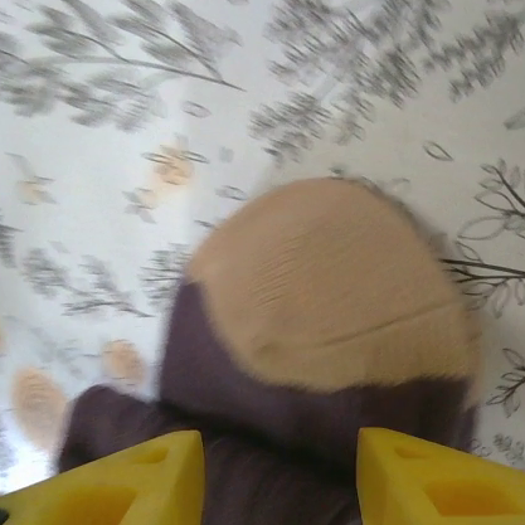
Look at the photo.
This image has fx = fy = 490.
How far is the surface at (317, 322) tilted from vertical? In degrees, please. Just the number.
76
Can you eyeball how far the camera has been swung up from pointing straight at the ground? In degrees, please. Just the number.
34
